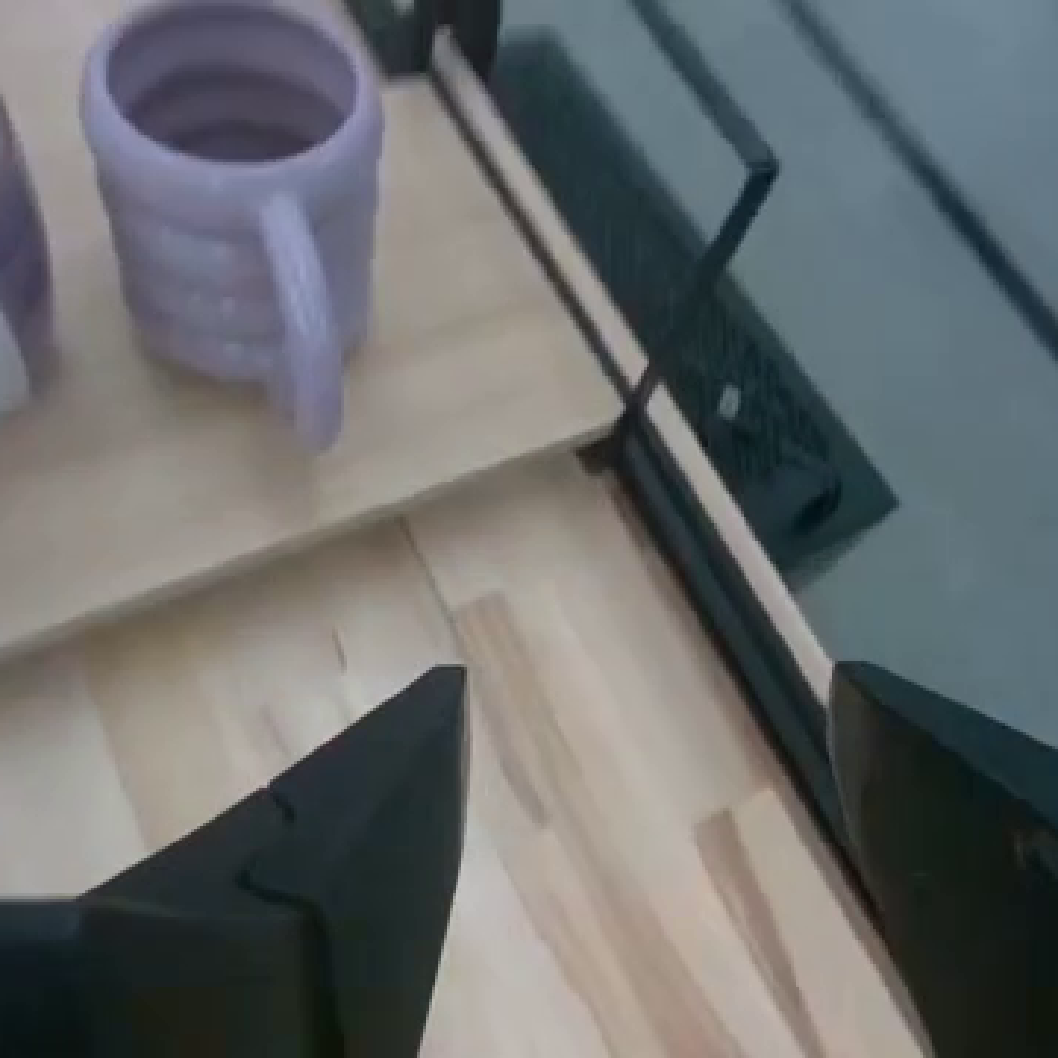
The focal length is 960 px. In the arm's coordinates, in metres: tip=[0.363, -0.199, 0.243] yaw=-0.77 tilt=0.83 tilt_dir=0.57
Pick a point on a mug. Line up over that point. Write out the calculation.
Mug: at (233, 119)
Going straight down, the gripper lands at: (429, 872)
Gap right in the image ≈ -0.086 m
Gap up in the image ≈ 0.221 m
Image right, in the arm's axes = (cos(yaw), sin(yaw)) = (cos(-0.77), sin(-0.77)) = (0.718, -0.696)
Image up, in the arm's axes = (-sin(yaw), cos(yaw)) = (0.696, 0.718)
Move = gap right × image right + gap up × image up = -0.086 × (0.718, -0.696) + 0.221 × (0.696, 0.718) = (0.092, 0.219) m
Target = tip + move = (0.363, -0.199) + (0.092, 0.219) = (0.455, 0.020) m
Distance to move = √(0.092² + 0.219²) = 0.238 m
Lined up to begin with (within 0.02 m)? 0.238 ≥ 0.02, so no
